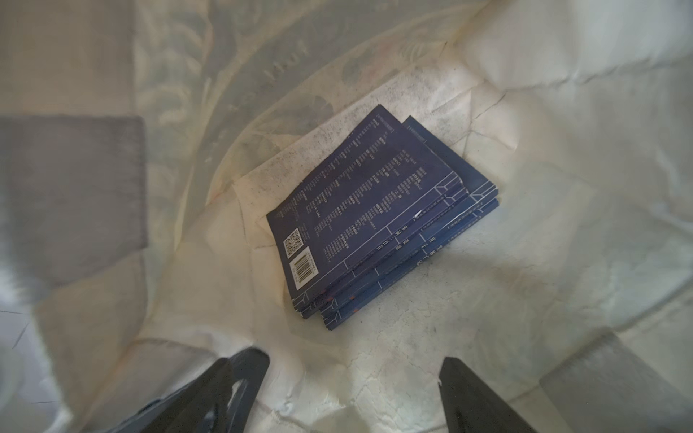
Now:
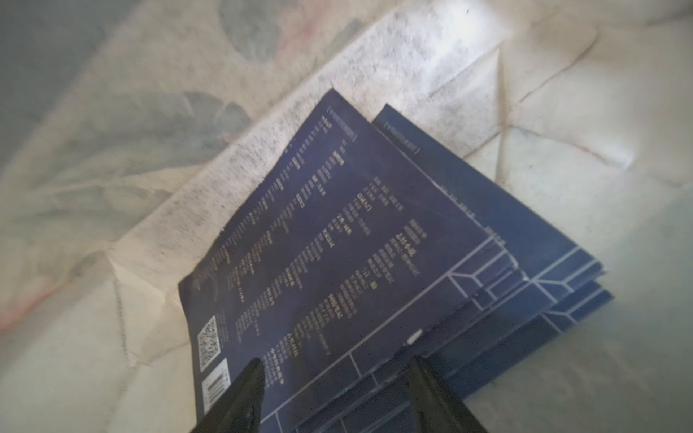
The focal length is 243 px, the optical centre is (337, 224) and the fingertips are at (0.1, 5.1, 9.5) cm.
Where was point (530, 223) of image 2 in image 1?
[472, 172]
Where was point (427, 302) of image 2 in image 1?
[424, 199]
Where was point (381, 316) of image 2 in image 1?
[402, 209]
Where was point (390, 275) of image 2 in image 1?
[408, 191]
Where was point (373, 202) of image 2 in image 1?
[401, 161]
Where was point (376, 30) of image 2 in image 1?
[404, 74]
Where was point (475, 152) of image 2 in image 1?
[453, 144]
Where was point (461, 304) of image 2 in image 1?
[439, 199]
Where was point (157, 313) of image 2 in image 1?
[253, 228]
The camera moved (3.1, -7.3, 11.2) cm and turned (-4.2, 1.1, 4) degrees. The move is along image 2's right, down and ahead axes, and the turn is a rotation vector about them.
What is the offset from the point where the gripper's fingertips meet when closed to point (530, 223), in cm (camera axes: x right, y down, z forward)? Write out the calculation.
Match in image 1: (472, 172)
Lens distortion: small, but non-square pixels can throw off triangulation
Depth ≈ 8.9 cm
Right of the camera = (x - centre x) · depth / focal length = (530 - 337) · 8.9 / 243 = 7.1 cm
Down from the camera = (y - centre y) · depth / focal length = (223 - 224) · 8.9 / 243 = 0.0 cm
From the fingertips = (right, down, depth) - fingertips = (7.1, 0.0, 8.9) - (0.1, 5.1, 9.5) = (7.0, -5.1, -0.6) cm
Between the fingers? no
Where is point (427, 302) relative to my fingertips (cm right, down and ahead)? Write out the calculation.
Match in image 1: (424, 199)
Lens distortion: small
Corrected for the turn = (424, 199) rotated by (4.2, -1.1, -4) degrees = (417, 175)
Disparity in y = 175 - 302 = -127 px
Pixels from centre = 175 - 224 = -49 px
Depth = (focal length · move down - pixels from centre · move ahead) / disparity = (243 · (-7.3) - (-49) · 11.2) / (-127) = (-1773.9 - (-548.8)) / (-127) = -1225.1 / (-127) = 9.6 cm
Right of the camera ≈ 3.5 cm
Down from the camera ≈ 2.8 cm
From the fingertips = (right, down, depth) - fingertips = (3.5, 2.8, 9.6) - (0.1, 5.1, 9.5) = (3.4, -2.3, 0.1) cm
Between the fingers? no
